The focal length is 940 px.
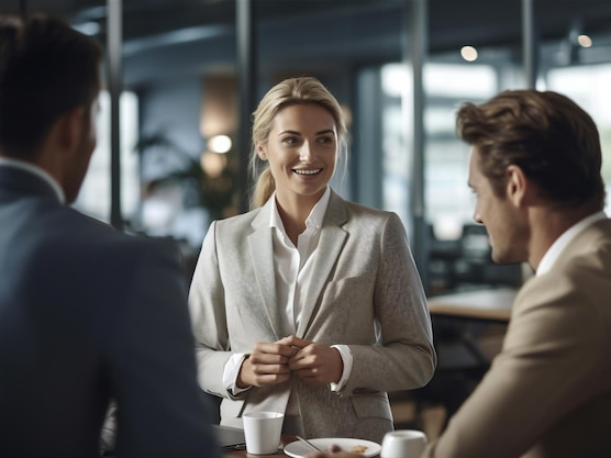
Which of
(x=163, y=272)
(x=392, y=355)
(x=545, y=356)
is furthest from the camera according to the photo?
(x=392, y=355)

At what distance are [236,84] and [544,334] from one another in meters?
5.02

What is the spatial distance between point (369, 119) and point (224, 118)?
3.56 ft

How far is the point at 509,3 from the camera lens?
22.1ft

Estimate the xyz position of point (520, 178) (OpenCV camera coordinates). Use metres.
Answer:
(0.40, -0.10, 1.77)

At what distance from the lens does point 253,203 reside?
283 centimetres

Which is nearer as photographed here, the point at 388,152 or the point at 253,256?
the point at 253,256

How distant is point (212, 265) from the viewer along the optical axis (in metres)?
2.58

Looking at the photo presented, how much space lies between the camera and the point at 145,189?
651cm

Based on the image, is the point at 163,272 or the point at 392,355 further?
the point at 392,355

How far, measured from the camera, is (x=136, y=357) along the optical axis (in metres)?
1.24

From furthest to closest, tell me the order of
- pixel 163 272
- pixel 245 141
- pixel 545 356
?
pixel 245 141, pixel 545 356, pixel 163 272

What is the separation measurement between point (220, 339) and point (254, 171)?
55 centimetres

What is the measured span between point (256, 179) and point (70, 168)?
5.14ft

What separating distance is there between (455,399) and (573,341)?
14.3 ft

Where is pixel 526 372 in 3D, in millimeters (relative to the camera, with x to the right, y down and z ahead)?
(382, 248, 1620)

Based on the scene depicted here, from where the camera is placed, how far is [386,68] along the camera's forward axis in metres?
6.93

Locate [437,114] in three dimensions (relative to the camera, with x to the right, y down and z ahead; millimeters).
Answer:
(964, -832, 6843)

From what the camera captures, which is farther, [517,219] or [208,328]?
[208,328]

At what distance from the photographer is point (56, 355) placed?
4.03ft

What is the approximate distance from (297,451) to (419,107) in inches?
196

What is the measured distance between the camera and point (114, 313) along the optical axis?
1.24 m

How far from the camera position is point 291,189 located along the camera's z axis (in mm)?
2539
